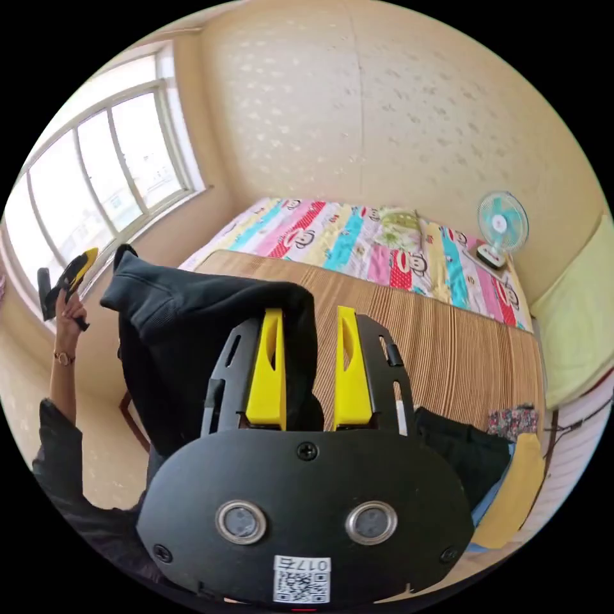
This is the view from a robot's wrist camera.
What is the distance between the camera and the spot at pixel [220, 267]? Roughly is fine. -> Around 37 inches.
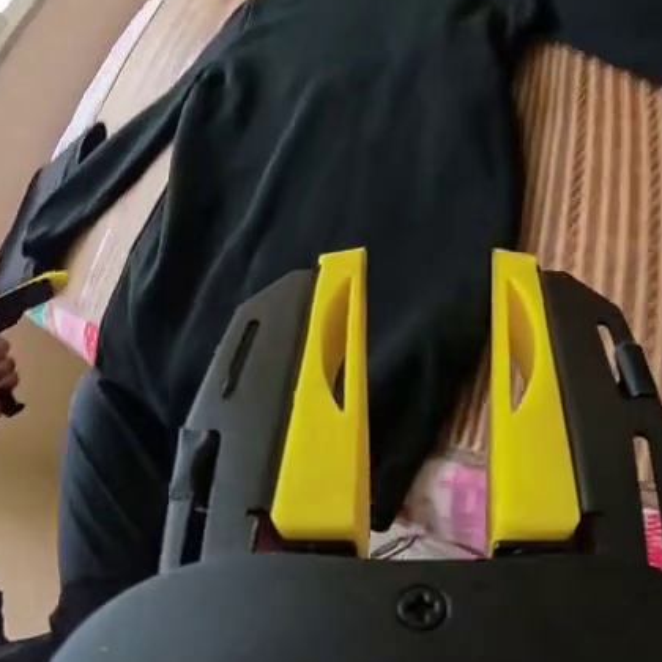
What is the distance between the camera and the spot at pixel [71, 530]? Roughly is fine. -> Around 19 inches.
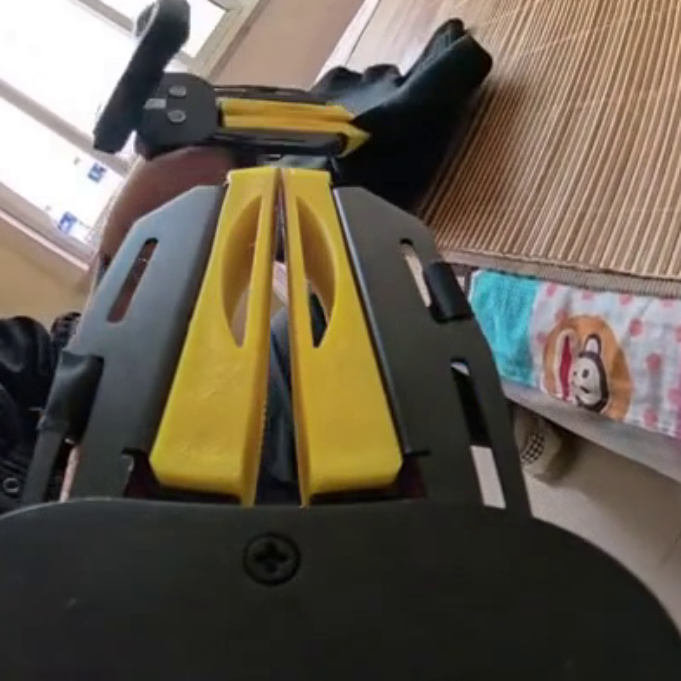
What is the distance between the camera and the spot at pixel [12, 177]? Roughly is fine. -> Around 60 inches.
